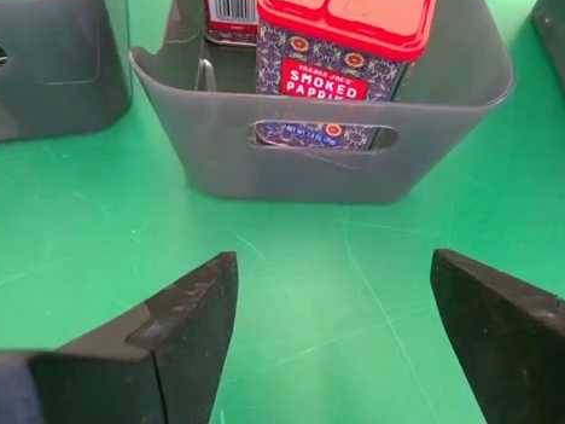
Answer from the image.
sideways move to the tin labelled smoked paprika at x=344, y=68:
right by 0.4in
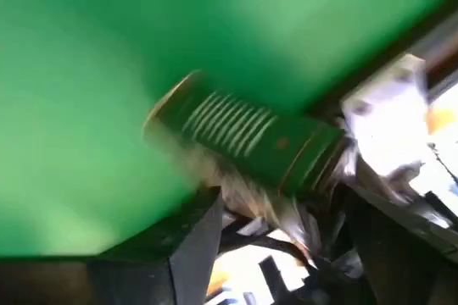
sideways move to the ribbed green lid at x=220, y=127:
left by 1.1in
